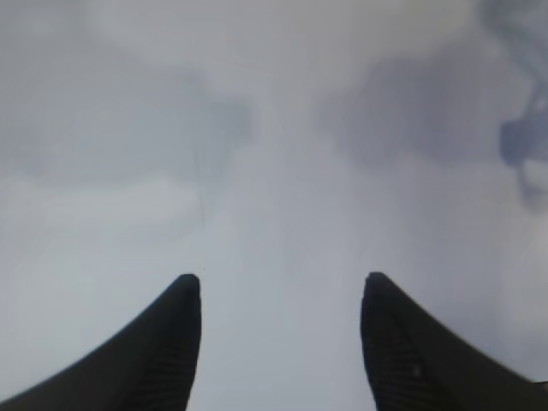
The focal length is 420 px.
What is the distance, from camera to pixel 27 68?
229 mm

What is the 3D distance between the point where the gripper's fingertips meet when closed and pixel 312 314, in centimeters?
14.9

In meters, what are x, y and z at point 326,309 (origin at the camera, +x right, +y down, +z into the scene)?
(0.033, 0.073, 0.262)

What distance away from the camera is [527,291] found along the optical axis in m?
0.274

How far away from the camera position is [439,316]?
270mm

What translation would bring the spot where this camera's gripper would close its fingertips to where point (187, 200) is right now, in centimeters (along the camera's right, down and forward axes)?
(-5.3, -2.6, 12.5)

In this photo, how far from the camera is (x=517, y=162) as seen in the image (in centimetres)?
26.3

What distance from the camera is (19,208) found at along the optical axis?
9.33 inches

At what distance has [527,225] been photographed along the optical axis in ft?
0.881

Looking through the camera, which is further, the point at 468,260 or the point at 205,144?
the point at 468,260

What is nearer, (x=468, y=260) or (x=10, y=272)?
(x=10, y=272)

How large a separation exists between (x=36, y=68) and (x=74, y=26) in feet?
0.100

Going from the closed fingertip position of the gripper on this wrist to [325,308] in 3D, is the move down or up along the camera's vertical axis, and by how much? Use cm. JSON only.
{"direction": "down", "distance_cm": 4.1}

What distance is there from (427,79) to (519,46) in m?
0.059

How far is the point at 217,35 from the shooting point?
23.7 cm

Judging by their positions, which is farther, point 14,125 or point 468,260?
point 468,260

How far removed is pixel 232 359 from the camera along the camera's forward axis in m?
0.260

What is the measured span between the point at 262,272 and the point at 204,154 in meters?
0.079

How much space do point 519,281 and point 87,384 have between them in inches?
10.97

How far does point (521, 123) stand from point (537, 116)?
11 mm

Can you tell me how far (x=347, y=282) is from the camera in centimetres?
26.1

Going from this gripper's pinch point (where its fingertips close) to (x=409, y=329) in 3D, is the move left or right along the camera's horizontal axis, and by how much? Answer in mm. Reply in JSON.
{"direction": "right", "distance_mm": 26}

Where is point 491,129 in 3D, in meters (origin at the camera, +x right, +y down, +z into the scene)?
(0.133, -0.038, 0.259)

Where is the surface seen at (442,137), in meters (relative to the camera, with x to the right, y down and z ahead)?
(0.102, -0.033, 0.256)

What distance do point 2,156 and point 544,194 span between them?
32.1 centimetres
